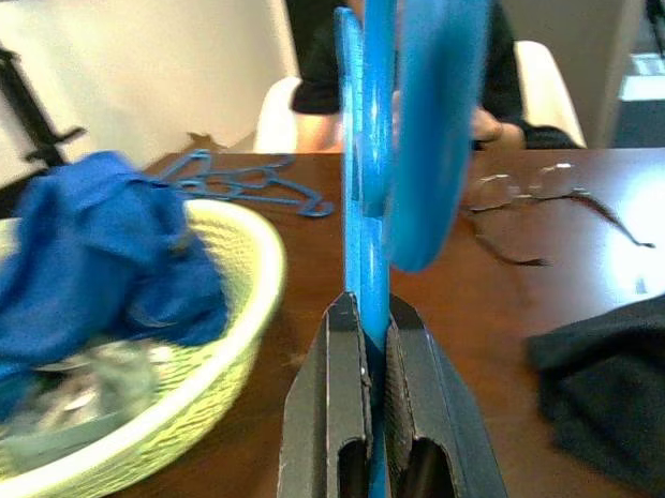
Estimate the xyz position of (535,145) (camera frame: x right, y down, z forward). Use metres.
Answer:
(0.397, -0.204, 0.859)

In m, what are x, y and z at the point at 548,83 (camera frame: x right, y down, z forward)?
(0.457, -0.353, 0.929)

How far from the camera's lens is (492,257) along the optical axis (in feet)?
1.339

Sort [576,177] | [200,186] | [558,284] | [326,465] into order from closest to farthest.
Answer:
1. [326,465]
2. [558,284]
3. [576,177]
4. [200,186]

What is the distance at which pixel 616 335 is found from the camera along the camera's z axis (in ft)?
0.796

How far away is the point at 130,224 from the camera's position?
36.2 centimetres

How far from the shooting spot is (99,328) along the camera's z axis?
35.4 centimetres

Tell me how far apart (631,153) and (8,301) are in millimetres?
653

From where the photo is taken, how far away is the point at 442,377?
0.078m

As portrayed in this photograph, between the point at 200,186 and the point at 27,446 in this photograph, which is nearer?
the point at 27,446

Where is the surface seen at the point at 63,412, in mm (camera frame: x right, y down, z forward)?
(-195, 119, 314)

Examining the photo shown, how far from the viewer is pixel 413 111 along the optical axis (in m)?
0.049

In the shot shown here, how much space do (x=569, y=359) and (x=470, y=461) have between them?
237 millimetres

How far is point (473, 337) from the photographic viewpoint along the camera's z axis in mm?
332

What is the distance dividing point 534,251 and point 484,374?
0.155 metres

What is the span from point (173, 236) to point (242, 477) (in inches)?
8.40

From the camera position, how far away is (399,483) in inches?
2.78

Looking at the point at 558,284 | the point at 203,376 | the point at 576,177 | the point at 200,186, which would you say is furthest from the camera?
the point at 200,186

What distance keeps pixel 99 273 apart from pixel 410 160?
36.0 centimetres

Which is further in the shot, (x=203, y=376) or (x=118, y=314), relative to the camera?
(x=118, y=314)

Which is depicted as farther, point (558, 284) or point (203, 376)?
point (558, 284)

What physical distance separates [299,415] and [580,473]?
0.779 feet

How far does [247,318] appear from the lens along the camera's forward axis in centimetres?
27.2
